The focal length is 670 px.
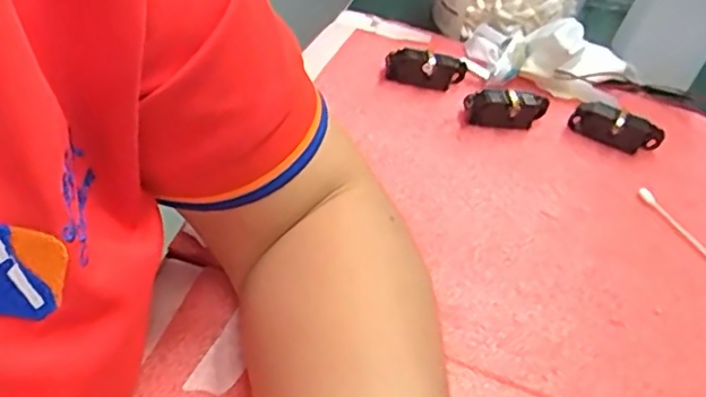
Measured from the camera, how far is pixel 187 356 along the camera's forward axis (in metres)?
0.297

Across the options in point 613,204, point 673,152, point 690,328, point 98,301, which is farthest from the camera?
point 673,152

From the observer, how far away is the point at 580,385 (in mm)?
320

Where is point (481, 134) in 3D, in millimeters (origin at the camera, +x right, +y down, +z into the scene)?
(81, -41, 432)

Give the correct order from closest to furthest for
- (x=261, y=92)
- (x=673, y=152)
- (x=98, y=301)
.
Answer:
(x=98, y=301)
(x=261, y=92)
(x=673, y=152)

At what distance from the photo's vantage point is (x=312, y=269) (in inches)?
9.98

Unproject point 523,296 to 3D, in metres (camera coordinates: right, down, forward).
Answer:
(0.087, 0.051, 0.353)

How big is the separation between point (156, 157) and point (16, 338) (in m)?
0.084

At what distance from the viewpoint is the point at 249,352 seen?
0.270m

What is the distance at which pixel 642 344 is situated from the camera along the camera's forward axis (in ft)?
1.109

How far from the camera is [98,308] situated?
19.5 cm

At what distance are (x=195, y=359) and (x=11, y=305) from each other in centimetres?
12.7

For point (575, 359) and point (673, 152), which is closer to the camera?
point (575, 359)

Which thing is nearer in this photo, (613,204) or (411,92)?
(613,204)

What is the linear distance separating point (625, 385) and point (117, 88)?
26.2cm

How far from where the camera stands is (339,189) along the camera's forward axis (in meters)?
0.277

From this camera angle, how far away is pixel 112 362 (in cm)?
20.7

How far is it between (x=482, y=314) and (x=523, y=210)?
0.080m

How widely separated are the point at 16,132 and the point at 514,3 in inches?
15.73

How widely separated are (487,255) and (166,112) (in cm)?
20.3

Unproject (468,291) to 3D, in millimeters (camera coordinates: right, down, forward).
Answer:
(59, 48, 348)

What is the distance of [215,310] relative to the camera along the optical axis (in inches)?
12.35
